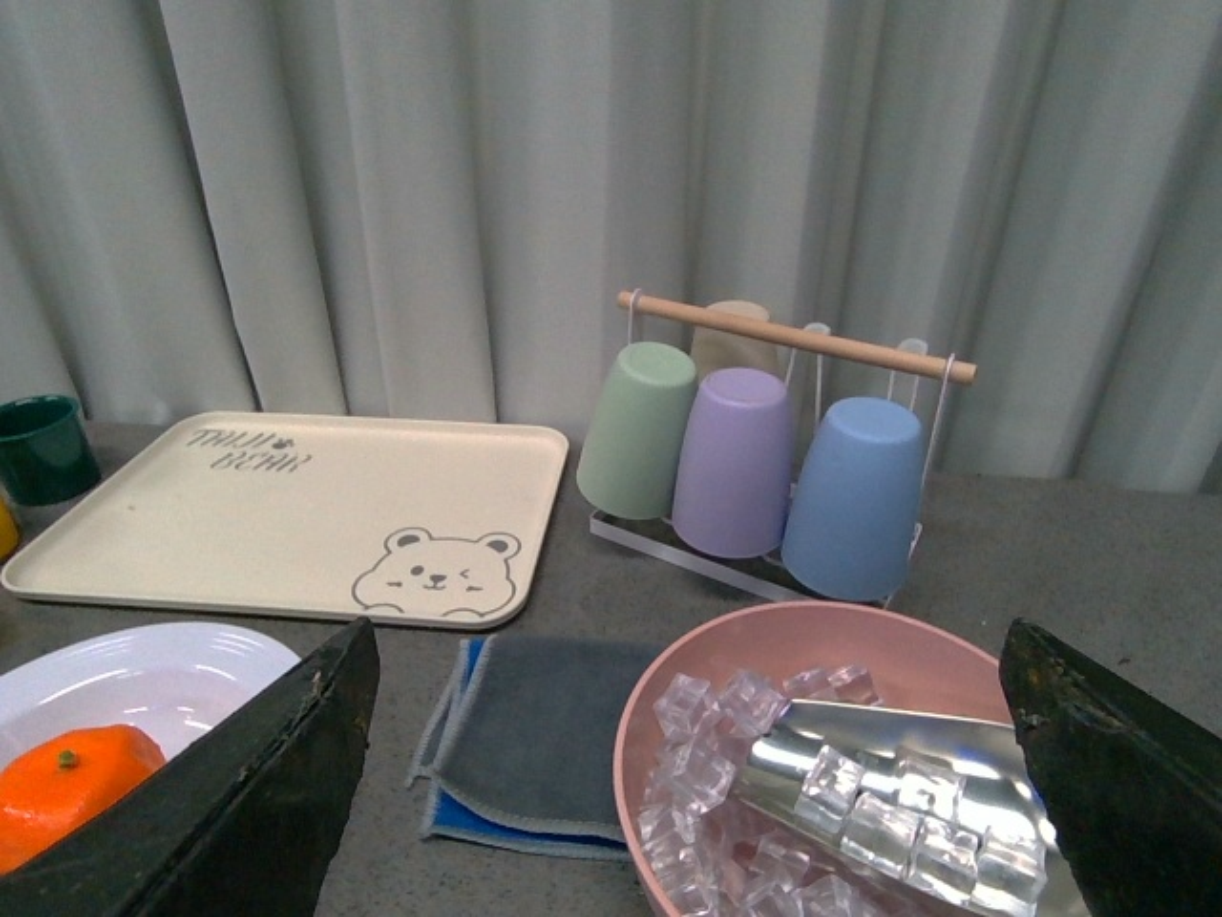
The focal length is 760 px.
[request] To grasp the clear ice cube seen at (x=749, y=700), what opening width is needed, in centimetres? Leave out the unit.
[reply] 2.6
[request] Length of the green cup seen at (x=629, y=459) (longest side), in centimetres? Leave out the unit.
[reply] 12.0
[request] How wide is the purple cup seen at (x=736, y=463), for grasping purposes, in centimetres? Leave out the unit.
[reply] 6.9
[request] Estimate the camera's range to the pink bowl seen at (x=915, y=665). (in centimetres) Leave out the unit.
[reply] 37.5
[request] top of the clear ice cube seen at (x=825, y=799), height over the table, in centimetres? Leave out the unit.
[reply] 8.3
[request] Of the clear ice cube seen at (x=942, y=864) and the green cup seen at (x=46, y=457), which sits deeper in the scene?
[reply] green cup
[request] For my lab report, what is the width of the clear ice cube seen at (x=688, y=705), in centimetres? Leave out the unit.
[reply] 3.1
